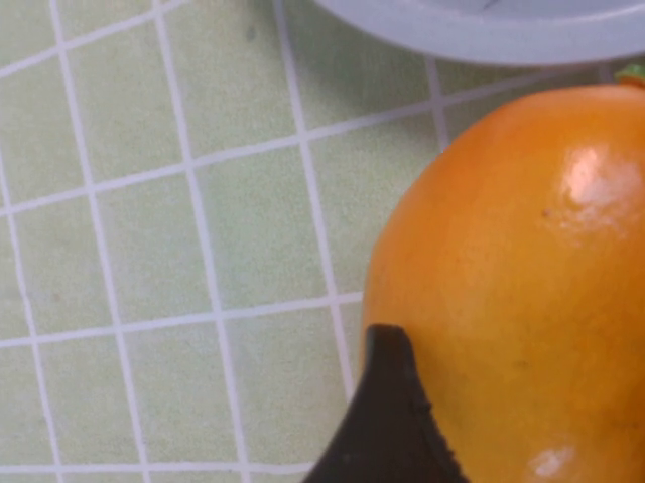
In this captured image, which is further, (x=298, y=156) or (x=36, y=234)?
(x=36, y=234)

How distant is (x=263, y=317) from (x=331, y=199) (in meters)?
0.044

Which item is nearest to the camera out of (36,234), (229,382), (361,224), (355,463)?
(355,463)

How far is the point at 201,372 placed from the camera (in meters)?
0.203

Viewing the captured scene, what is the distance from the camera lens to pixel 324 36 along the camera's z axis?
6.91 inches

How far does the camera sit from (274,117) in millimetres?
184

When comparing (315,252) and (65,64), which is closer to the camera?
(315,252)

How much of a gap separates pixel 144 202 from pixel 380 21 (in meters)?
0.097

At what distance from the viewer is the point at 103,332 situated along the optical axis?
21.7 cm

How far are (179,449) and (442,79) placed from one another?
0.146 meters

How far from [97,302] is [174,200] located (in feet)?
0.161

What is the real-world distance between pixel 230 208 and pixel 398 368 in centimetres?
11.1

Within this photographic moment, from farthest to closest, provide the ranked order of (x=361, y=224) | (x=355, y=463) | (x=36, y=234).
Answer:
(x=36, y=234)
(x=361, y=224)
(x=355, y=463)

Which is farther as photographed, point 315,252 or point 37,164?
point 37,164

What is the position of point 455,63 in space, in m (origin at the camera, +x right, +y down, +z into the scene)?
(0.036, -0.051, 0.163)

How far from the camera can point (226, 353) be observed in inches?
7.85

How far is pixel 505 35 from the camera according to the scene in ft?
0.483

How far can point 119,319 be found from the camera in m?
0.214

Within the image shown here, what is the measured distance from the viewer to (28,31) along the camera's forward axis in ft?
0.700

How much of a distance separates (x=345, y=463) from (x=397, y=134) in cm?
11.9

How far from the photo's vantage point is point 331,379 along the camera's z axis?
7.32 inches

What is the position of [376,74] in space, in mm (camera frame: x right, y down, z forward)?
(16, -50, 171)

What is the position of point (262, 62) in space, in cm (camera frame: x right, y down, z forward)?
(-1.7, -5.8, 18.3)
